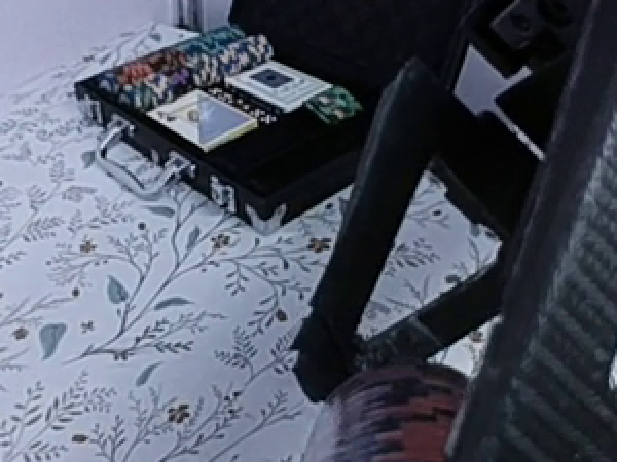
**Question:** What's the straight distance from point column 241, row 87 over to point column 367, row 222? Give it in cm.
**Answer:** 54.4

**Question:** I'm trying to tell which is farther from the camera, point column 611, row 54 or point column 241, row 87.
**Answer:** point column 241, row 87

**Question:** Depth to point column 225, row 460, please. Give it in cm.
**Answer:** 38.1

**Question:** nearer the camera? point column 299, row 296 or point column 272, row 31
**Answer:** point column 299, row 296

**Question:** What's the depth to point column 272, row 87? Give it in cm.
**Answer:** 67.6

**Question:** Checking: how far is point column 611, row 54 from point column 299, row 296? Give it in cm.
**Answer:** 43.3

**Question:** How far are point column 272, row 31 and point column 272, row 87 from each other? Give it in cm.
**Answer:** 11.1

